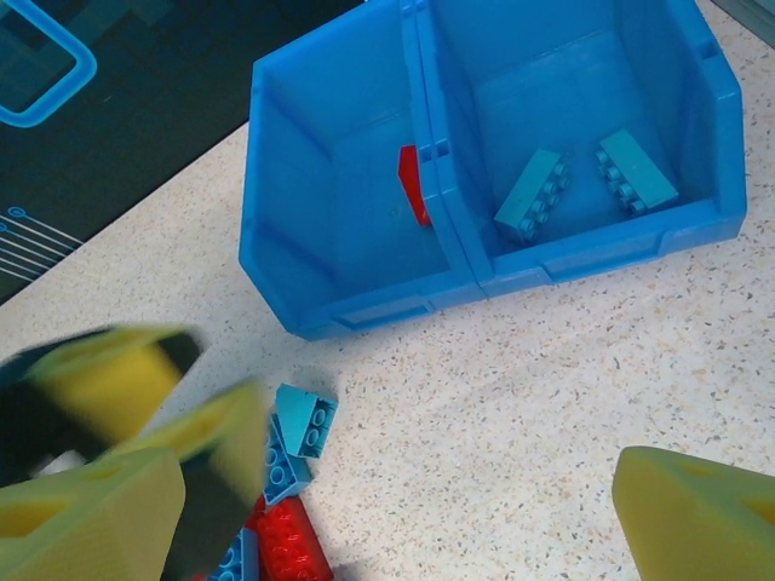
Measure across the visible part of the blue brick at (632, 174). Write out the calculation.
Real size: about 3.1 cm
Opposite edges: (611, 190), (651, 161)
Size in the image = sqrt((651 - 611)^2 + (190 - 161)^2) = 49 px
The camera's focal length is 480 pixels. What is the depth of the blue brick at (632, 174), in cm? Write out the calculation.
Distance = focal length * real size / size in the image = 480 * 3.1 / 49 = 30.4 cm
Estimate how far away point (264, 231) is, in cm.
35.3
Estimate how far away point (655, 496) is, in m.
0.080
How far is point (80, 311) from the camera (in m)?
0.607
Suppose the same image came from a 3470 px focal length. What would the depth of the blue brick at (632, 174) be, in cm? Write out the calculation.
Distance = focal length * real size / size in the image = 3470 * 3.1 / 49 = 219.5 cm
